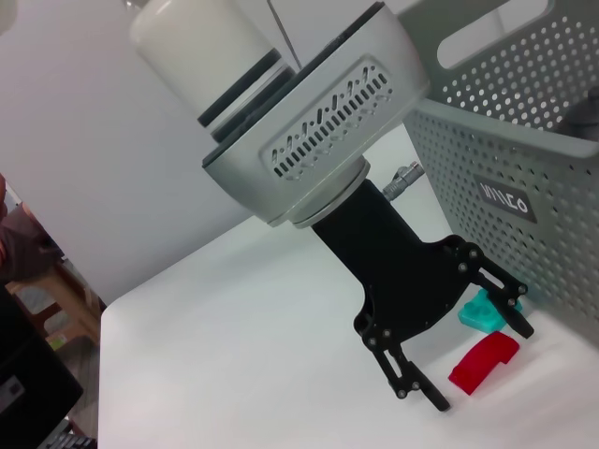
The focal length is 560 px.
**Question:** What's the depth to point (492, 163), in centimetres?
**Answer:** 32.2 cm

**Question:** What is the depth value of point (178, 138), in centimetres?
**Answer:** 71.1 cm

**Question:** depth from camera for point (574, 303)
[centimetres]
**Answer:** 32.6 cm

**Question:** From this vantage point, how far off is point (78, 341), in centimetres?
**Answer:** 233.2 cm

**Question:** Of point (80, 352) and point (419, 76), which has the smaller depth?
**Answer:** point (419, 76)

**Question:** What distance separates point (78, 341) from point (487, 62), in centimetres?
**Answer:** 222.5 cm

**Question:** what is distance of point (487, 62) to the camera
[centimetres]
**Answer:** 48.3 cm

